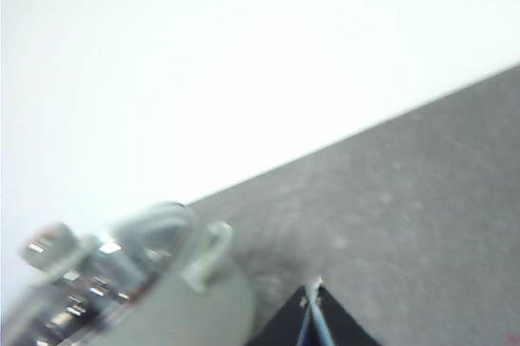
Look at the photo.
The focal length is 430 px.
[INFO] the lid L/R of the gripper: left
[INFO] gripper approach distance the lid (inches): 10
